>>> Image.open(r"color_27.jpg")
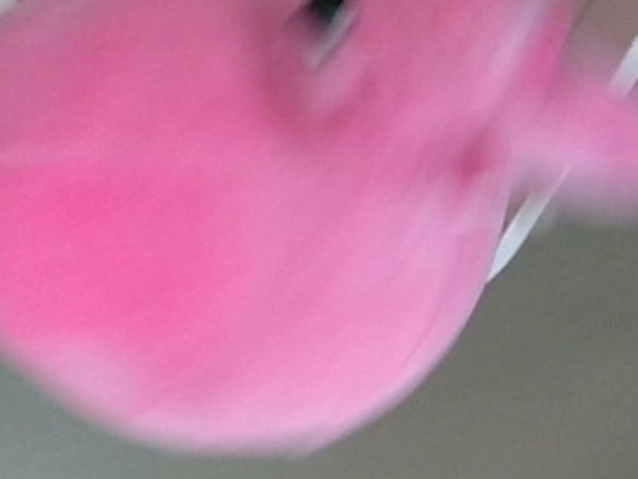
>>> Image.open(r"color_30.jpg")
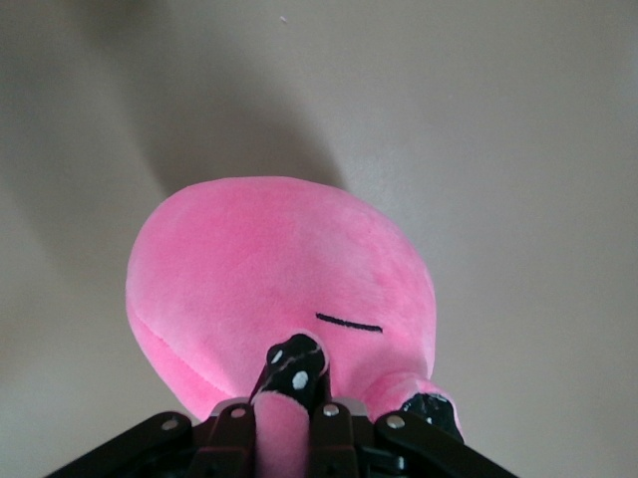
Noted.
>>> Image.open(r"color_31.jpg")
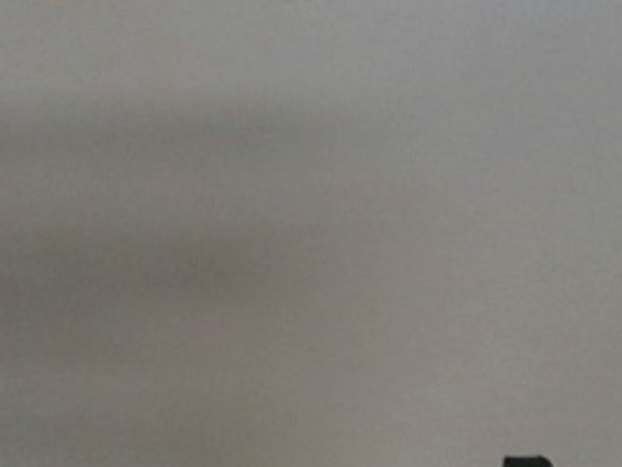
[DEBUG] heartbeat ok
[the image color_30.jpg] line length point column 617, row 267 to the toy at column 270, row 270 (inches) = 17.9
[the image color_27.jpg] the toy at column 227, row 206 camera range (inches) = 8.1
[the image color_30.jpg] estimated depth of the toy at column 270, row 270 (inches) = 8.0
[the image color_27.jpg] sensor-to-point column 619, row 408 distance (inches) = 27.3
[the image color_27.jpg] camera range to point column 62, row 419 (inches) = 22.7
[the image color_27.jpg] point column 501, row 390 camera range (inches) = 25.6
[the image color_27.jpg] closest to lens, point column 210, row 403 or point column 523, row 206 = point column 210, row 403
